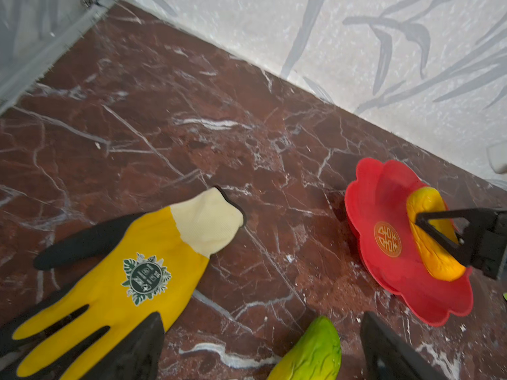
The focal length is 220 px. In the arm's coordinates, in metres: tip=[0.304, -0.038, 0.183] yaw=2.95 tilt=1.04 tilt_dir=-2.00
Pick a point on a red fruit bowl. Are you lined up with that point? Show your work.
Red fruit bowl: pixel (376, 195)
Where the gripper would land if lowered vertically: (197, 333)
Gap right in the picture ≈ 0.299 m
Gap up in the picture ≈ 0.209 m
Picture right, in the arm's axes = (cos(yaw), sin(yaw)) = (cos(2.95), sin(2.95)) = (-0.982, 0.190)
Picture up, in the arm's axes = (-sin(yaw), cos(yaw)) = (-0.190, -0.982)
Move = gap right · picture right + gap up · picture up = 0.299 · (-0.982, 0.190) + 0.209 · (-0.190, -0.982) = (-0.333, -0.148) m
Target = tip + move = (0.304, -0.038) + (-0.333, -0.148) = (-0.029, -0.186) m
Distance to move = √((-0.333)² + (-0.148)²) = 0.364 m
Lined up (within 0.02 m)? 0.364 ≥ 0.02, so no
